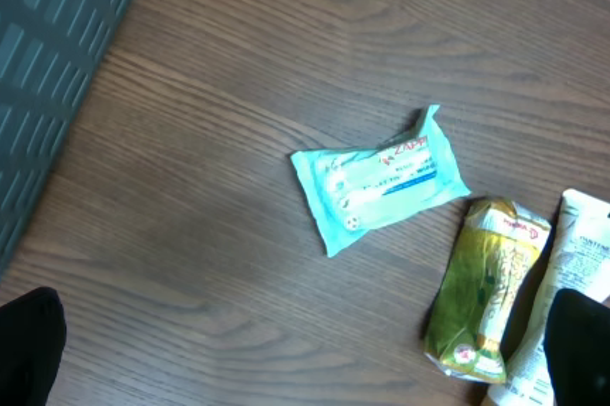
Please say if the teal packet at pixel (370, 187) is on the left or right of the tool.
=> right
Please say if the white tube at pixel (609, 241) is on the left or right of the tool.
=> right
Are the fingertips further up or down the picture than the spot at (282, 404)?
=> up
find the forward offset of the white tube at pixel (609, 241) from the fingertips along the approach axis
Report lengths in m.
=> 0.220 metres
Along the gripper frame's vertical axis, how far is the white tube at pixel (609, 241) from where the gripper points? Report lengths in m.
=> down by 0.147 metres
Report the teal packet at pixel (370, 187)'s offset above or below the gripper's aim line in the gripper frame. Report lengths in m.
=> down by 0.106 metres
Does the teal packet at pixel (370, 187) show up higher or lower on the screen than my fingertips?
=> higher
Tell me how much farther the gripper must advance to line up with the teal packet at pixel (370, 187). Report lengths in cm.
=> 23.2 centimetres
